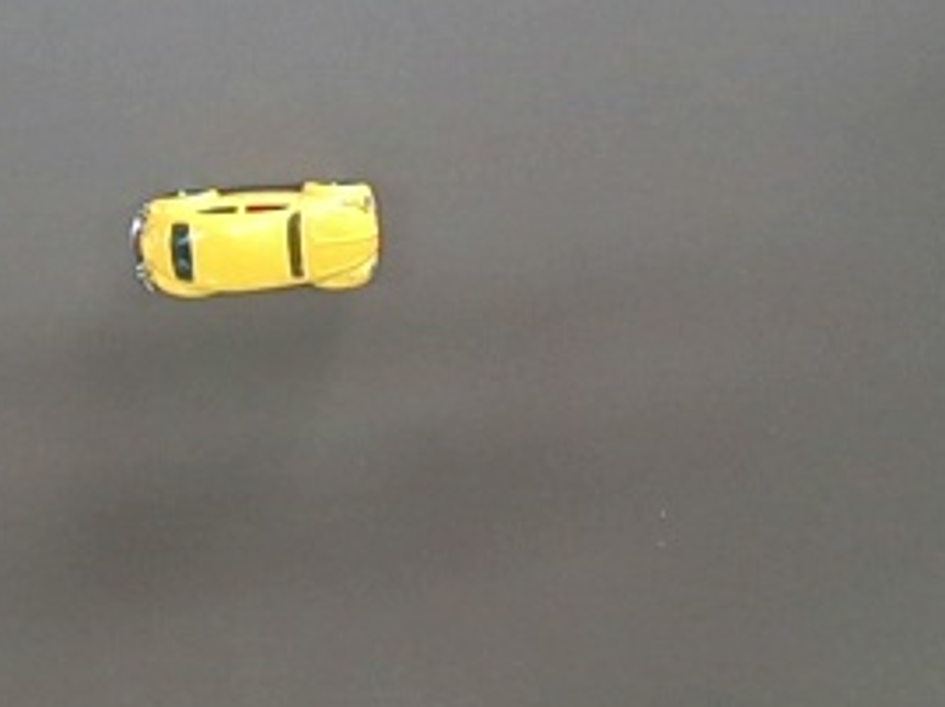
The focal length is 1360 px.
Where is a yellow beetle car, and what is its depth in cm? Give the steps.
Position in the image: (204, 243)
Endpoints: (134, 245), (379, 233)
Apparent size = √((379 - 134)² + (245 - 233)²) = 245 px
Real size ≈ 10.8 cm
Distance = focal length × real size / apparent size = 1360 × 10.8 / 245 = 60.0 cm
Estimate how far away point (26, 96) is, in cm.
60.8
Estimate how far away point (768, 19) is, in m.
0.61
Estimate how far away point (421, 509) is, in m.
0.65
